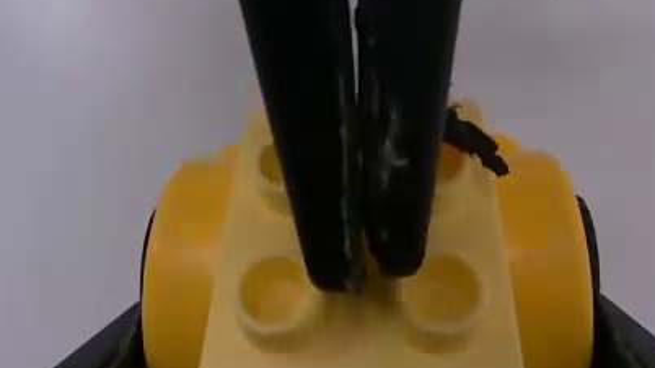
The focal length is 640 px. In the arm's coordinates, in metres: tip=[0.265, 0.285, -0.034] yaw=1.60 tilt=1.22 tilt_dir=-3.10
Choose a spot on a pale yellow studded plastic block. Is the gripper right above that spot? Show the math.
Pale yellow studded plastic block: pixel (367, 363)
Spot straight below the gripper: (371, 334)
Gap right in the image ≈ 0.001 m
Gap up in the image ≈ -0.016 m
Image right, in the arm's axes = (cos(yaw), sin(yaw)) = (cos(1.60), sin(1.60)) = (-0.029, 1.000)
Image up, in the arm's axes = (-sin(yaw), cos(yaw)) = (-1.000, -0.029)
Move = gap right × image right + gap up × image up = 0.001 × (-0.029, 1.000) + (-0.016) × (-1.000, -0.029) = (0.016, 0.001) m
Goal = tip + move = (0.265, 0.285) + (0.016, 0.001) = (0.281, 0.286) m
Length of the move = √(0.016² + 0.001²) = 0.016 m
Lined up (within 0.02 m)? 0.016 < 0.02, so yes
